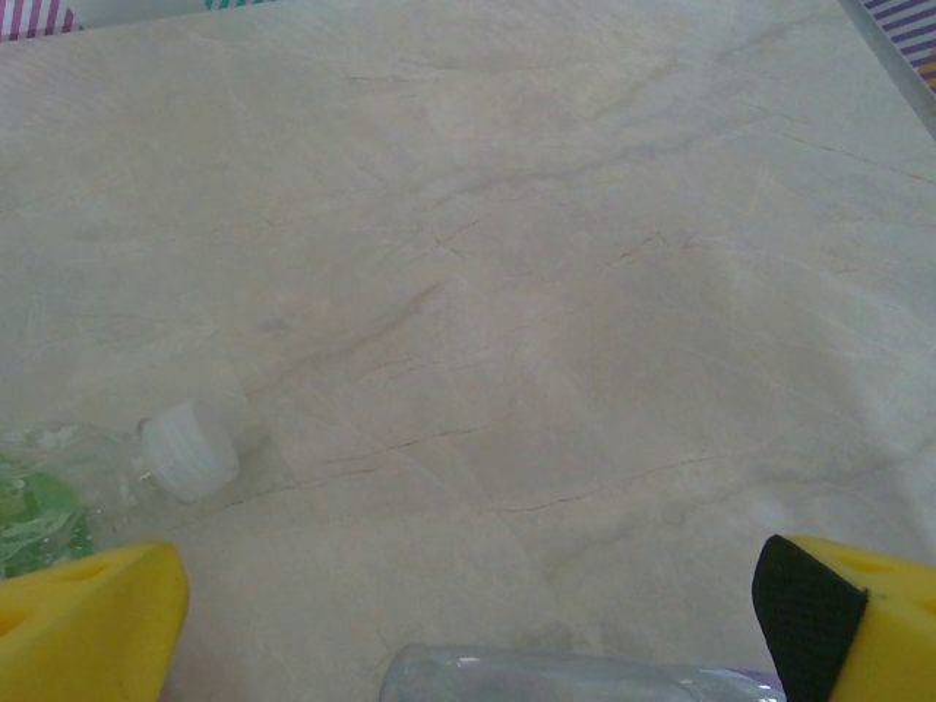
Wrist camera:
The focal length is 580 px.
**Question:** What distance is the white bottle cap from the robot's fingertips, in centimeters? A rough figure will do. Don't use digits.
**Answer:** Thirteen centimetres

